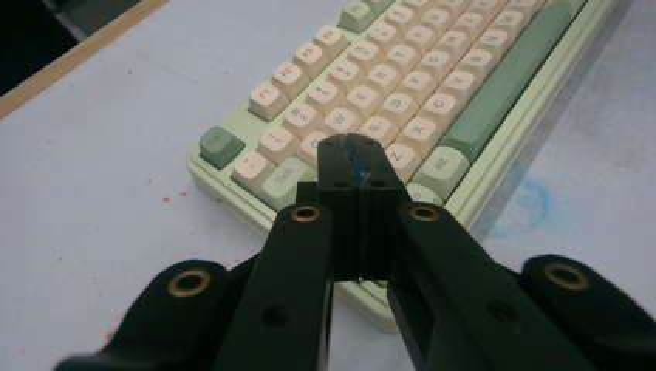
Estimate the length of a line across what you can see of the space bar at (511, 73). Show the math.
Actual size ~ 1.7 cm
Opposite edges: (499, 65), (527, 84)
Size in pixels = sqrt((527 - 499)**2 + (84 - 65)**2) = 34 px
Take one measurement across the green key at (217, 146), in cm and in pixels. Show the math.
Actual size ~ 1.8 cm
Opposite edges: (206, 158), (230, 134)
Size in pixels = sqrt((230 - 206)**2 + (158 - 134)**2) = 34 px
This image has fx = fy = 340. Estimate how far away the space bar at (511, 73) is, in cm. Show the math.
Depth = focal length * actual size / size in pixels = 340 * 1.7 / 34 = 17.0 cm
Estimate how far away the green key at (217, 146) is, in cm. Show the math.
Depth = focal length * actual size / size in pixels = 340 * 1.8 / 34 = 18.0 cm
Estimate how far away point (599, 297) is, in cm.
5.4
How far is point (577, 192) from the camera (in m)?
0.158
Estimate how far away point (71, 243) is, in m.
0.209
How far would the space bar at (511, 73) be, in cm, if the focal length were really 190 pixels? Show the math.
Depth = focal length * actual size / size in pixels = 190 * 1.7 / 34 = 9.5 cm
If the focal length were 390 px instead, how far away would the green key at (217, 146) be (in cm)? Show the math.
Depth = focal length * actual size / size in pixels = 390 * 1.8 / 34 = 20.6 cm
